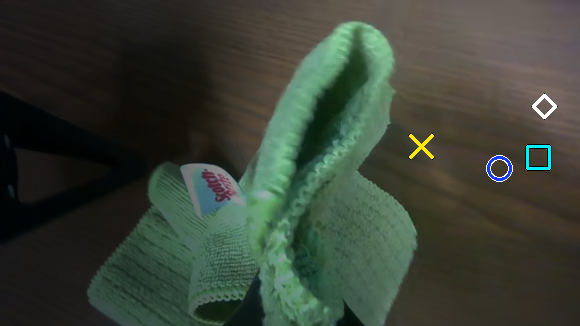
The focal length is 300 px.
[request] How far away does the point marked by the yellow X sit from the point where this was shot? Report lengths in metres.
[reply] Its depth is about 0.204 m.
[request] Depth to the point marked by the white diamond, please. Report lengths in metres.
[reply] 0.207 m.
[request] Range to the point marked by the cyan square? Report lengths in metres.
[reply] Looks like 0.196 m.
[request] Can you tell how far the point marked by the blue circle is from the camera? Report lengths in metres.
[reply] Roughly 0.196 m from the viewpoint.
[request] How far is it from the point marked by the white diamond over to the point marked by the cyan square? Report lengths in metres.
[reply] That's roughly 0.041 m.
